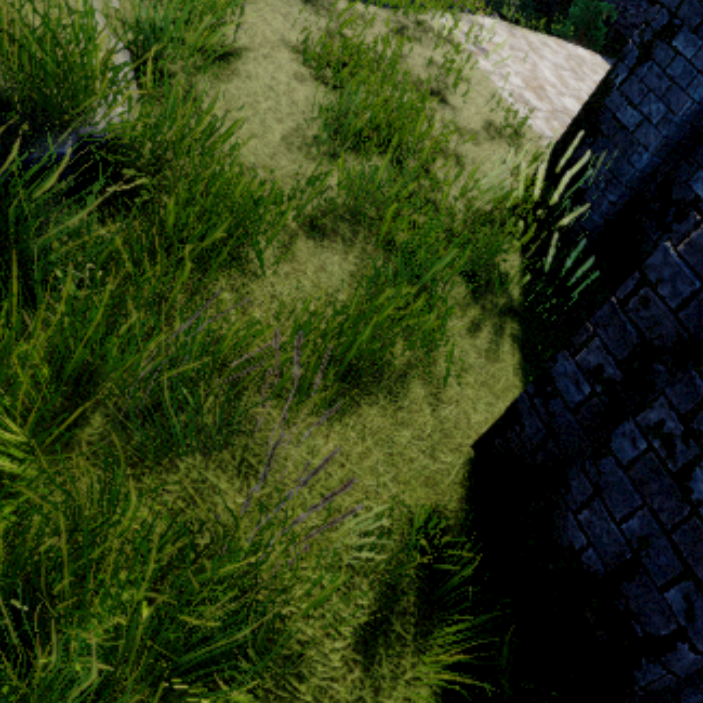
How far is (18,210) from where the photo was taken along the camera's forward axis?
11.3 ft

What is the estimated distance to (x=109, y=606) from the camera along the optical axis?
2.50m

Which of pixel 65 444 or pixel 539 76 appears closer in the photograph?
pixel 65 444

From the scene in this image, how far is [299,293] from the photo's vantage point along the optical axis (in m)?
4.48

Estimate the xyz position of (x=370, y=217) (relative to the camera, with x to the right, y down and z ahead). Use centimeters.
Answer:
(18, -105, 549)

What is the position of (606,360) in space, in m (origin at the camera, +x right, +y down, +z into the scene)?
(1.26, 0.04, 3.27)

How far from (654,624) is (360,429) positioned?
179 centimetres

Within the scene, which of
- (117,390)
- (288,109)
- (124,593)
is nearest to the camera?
(124,593)

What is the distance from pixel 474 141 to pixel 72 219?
523 cm

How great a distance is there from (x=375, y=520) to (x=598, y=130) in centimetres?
491

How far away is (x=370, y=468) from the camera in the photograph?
3.73 meters

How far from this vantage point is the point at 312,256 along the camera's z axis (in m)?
4.80

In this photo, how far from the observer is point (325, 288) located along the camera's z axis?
429 centimetres

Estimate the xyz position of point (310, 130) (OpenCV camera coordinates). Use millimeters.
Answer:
(-321, -1877, 6015)

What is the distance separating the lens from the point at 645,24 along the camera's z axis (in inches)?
239

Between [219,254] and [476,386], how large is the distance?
1.84m

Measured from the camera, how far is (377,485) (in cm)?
366

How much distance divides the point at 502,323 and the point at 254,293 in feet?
6.66

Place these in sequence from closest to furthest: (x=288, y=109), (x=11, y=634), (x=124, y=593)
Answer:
(x=11, y=634)
(x=124, y=593)
(x=288, y=109)

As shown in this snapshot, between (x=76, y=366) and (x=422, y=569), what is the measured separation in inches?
73.3

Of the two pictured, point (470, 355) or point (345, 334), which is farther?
point (470, 355)

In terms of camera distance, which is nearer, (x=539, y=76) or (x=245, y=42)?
(x=245, y=42)

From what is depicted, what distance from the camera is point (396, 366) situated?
410cm
